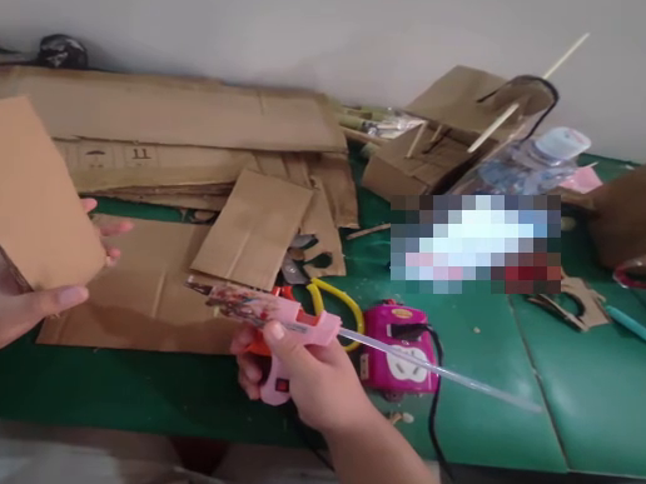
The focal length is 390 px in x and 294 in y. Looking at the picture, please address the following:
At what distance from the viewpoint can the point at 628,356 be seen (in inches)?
20.79

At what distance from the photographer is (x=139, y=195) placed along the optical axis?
42.0 cm

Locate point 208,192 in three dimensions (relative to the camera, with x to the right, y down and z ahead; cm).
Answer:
(-13.8, -8.0, 45.0)

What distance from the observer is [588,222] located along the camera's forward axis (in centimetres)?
64.7

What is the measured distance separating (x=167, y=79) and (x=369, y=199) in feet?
1.23

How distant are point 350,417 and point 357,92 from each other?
0.60m

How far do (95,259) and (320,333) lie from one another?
19.5 centimetres

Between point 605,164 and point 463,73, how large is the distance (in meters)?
0.56

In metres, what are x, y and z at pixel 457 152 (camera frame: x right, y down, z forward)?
(0.150, -0.139, 0.484)

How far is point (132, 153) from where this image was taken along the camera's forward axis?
431 millimetres

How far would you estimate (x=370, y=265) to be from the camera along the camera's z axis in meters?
0.48

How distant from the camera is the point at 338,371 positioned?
31.1 centimetres

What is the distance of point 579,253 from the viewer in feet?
2.06

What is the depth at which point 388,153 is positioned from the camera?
47.9 centimetres

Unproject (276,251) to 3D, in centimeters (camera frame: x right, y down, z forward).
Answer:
(-5.2, 1.3, 42.5)

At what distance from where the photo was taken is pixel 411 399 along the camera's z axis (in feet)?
1.29
